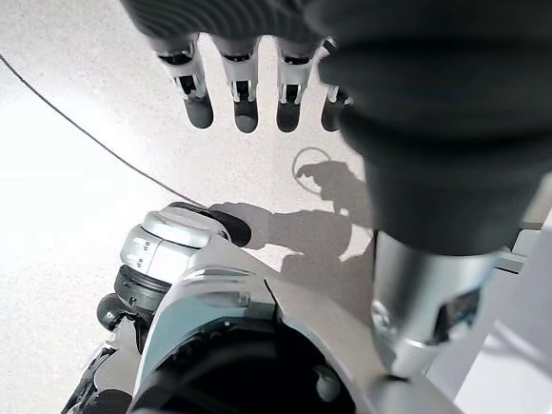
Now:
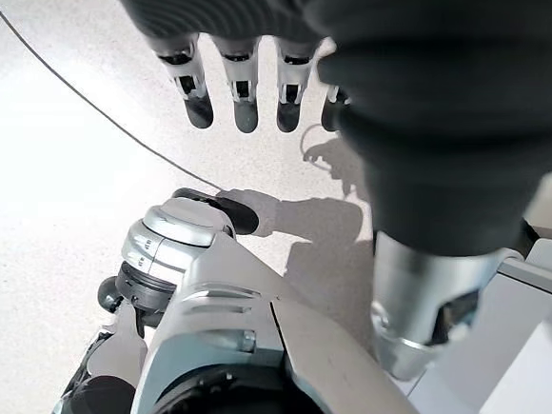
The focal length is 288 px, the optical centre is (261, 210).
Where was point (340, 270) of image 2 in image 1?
[336, 278]
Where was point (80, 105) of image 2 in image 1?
[72, 129]
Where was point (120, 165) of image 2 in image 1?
[113, 185]
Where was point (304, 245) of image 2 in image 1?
[296, 257]
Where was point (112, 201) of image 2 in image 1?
[106, 221]
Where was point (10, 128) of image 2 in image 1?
[3, 155]
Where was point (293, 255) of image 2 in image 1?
[286, 268]
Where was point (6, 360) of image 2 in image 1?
out of view
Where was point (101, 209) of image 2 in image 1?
[94, 230]
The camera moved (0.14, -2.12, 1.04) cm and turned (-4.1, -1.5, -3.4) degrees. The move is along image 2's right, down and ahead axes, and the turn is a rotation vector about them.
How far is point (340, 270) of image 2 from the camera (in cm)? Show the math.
Match in image 1: (336, 278)
Lens distortion: small
Corrected for the turn = (336, 278) rotated by (4.1, 1.5, 3.4) degrees = (339, 261)
Parallax in y = 261 - 270 = -9 px, too small to triangulate
Depth by eye ≈ 74.8 cm
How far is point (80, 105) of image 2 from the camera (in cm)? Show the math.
Match in image 1: (72, 129)
Lens distortion: small
Corrected for the turn = (72, 129) rotated by (4.1, 1.5, 3.4) degrees = (84, 97)
Parallax in y = 97 - 105 = -8 px, too small to triangulate
Depth by eye ≈ 58.6 cm
